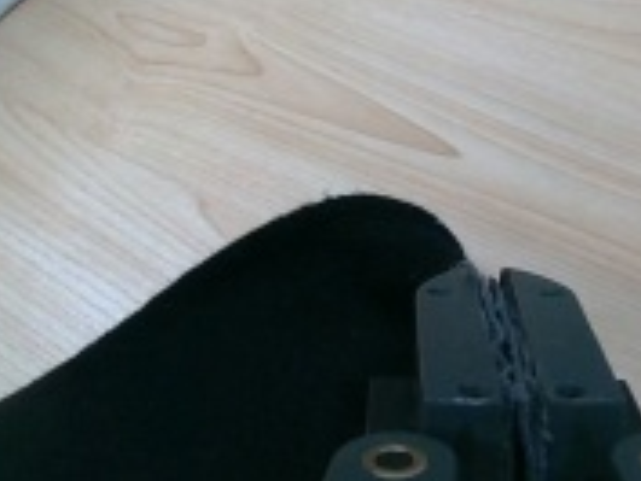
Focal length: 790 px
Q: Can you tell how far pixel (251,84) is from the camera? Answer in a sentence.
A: In this image, the depth of pixel (251,84) is roughly 0.255 m.
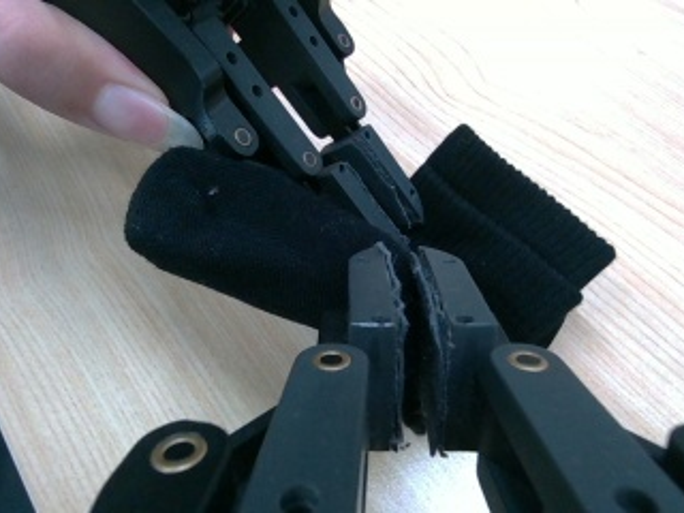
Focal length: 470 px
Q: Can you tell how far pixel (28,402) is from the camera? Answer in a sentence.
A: In this image, the depth of pixel (28,402) is roughly 0.151 m.
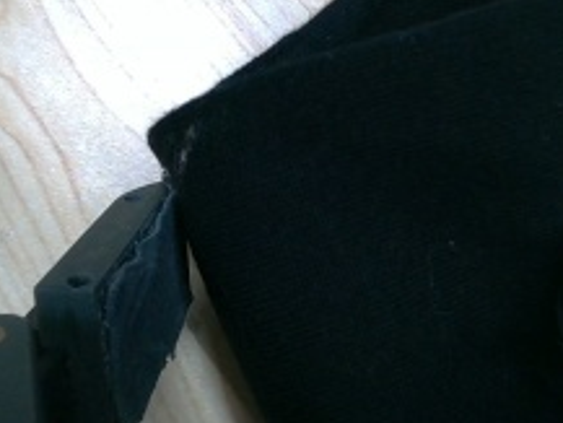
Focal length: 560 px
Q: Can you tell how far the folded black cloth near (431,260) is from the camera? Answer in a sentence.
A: In this image, the depth of the folded black cloth near (431,260) is roughly 0.079 m.
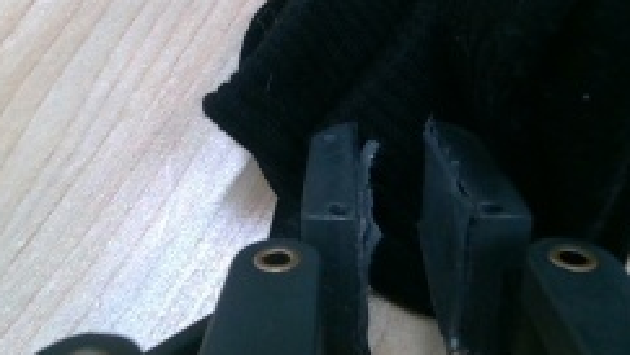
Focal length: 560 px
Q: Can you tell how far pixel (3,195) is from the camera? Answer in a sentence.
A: In this image, the depth of pixel (3,195) is roughly 0.117 m.
